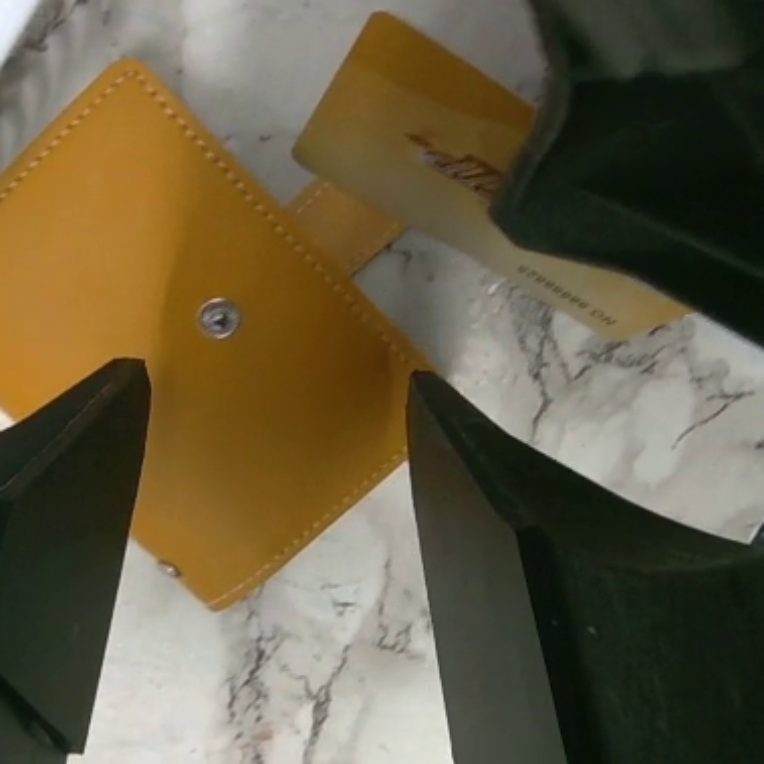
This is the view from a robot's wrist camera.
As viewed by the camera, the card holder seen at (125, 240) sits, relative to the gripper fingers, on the left.
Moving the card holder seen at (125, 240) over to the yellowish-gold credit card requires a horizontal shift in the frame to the right.
